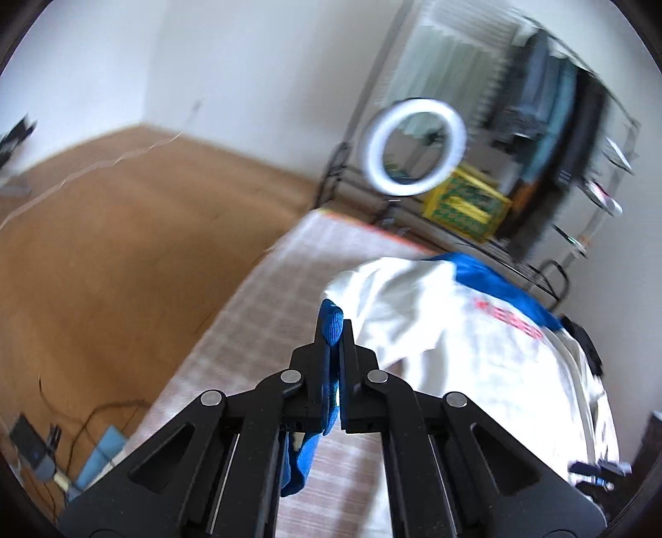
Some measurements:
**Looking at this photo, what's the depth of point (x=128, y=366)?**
About 0.396 metres.

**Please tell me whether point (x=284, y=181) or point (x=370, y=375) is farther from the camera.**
Point (x=284, y=181).

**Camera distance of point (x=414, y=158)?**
About 1.149 metres.

